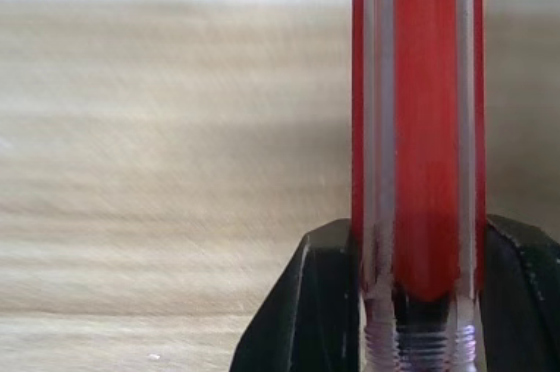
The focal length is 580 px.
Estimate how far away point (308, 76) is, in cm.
15.0
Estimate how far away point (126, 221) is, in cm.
14.2
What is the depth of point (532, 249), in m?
0.08
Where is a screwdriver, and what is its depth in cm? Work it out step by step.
Pixel: (420, 214)
Opposite edges: (352, 217), (484, 215)
Span in pixels = sqrt((484 - 352)^2 + (217 - 215)^2) = 132 px
Real span ≈ 2.2 cm
Depth = focal length * real span / span in pixels = 580 * 2.2 / 132 = 9.7 cm
